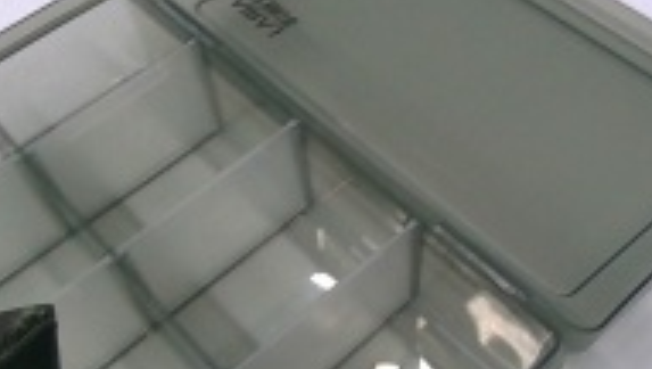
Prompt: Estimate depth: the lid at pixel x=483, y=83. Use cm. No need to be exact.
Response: Around 27 centimeters.

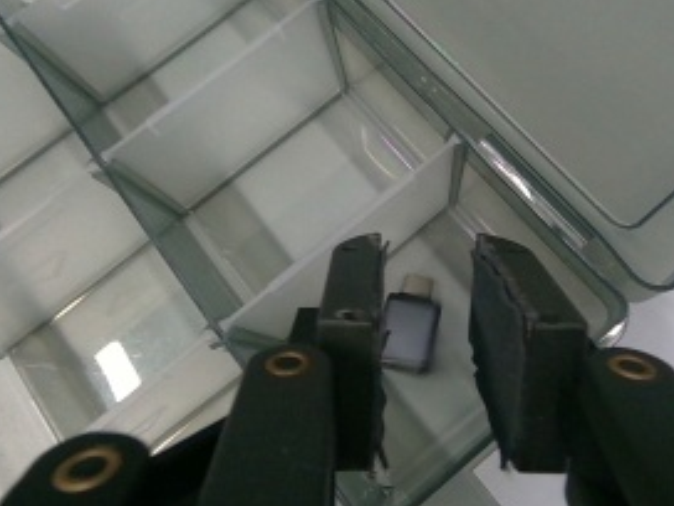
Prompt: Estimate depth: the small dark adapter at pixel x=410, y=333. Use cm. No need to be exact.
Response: Around 13 centimeters.

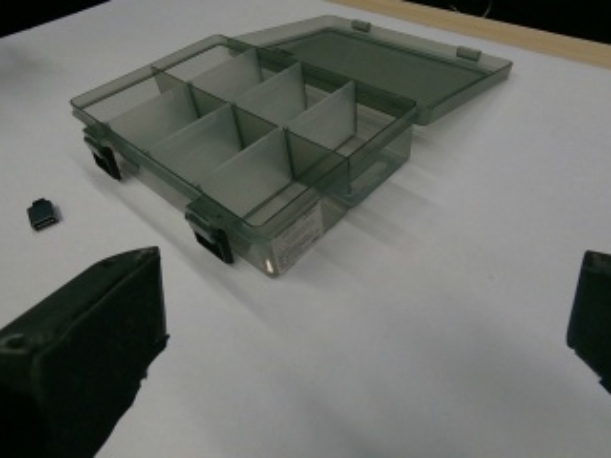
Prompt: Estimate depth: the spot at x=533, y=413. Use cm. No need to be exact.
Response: Around 16 centimeters.

